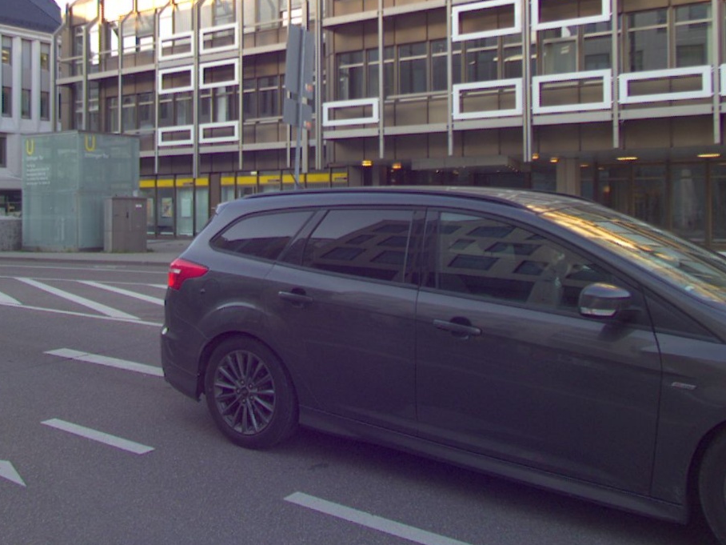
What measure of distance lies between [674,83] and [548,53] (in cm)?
386

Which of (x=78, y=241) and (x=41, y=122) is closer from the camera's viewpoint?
(x=78, y=241)

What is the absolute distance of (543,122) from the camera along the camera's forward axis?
81.6ft

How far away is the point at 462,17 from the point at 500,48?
1692 mm

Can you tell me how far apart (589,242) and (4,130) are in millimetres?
50701

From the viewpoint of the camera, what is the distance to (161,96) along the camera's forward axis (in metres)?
35.6

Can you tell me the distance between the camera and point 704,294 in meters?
3.43

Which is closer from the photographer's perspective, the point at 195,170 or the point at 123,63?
the point at 195,170

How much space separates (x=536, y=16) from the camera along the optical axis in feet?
81.2

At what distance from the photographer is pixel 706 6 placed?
2421cm

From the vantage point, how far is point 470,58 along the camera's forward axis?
30868 mm

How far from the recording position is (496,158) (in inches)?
1093

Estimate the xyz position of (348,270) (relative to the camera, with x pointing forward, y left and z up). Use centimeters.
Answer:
(421, 9, 1)

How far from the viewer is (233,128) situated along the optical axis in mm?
33693

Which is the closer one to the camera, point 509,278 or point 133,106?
point 509,278

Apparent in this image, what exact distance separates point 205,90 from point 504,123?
48.7ft

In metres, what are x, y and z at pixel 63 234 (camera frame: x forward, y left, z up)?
(26.48, 10.35, 1.22)

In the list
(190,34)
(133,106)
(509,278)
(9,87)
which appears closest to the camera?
(509,278)

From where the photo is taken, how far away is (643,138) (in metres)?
24.6

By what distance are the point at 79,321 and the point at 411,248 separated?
6.29m

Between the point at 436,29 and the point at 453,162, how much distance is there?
4566 mm

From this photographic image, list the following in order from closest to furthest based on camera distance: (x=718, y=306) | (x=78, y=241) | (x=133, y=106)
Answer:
(x=718, y=306)
(x=78, y=241)
(x=133, y=106)

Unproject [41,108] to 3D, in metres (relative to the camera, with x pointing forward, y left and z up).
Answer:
(50.12, 21.42, 10.49)
